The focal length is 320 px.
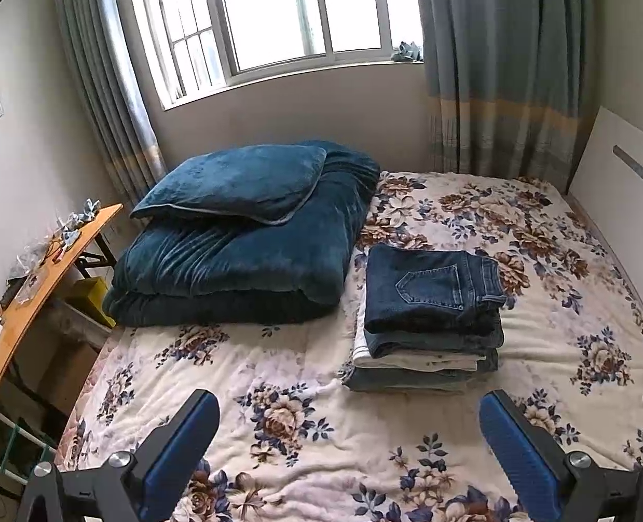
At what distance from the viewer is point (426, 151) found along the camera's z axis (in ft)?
4.61

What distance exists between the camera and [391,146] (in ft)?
4.69

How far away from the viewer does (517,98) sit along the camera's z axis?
1059 millimetres

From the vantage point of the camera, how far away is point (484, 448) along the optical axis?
0.47 meters

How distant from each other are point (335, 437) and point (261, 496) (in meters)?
0.20

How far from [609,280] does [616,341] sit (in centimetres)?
24.6

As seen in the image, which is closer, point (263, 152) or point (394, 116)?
point (263, 152)

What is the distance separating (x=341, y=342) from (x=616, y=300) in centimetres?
84.1

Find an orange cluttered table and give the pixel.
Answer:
(40,296)

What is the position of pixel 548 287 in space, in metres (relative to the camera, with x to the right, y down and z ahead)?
(0.638, 0.056, 0.727)

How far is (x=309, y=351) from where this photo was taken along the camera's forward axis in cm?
73.1

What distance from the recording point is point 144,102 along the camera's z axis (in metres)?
1.47

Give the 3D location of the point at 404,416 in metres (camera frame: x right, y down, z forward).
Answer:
(0.165, 0.310, 0.565)

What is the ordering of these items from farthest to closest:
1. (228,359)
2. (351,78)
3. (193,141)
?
(193,141) > (351,78) > (228,359)

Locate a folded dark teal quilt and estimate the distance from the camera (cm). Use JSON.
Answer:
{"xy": [241, 262], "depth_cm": 76.8}

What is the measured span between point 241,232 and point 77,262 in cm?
127.7

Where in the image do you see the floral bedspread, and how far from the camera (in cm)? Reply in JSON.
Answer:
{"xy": [324, 470], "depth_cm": 50.6}

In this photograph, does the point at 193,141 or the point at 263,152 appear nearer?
the point at 263,152

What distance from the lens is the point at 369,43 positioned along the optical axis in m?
1.26

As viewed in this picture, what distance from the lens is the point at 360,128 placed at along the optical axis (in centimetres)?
140.7
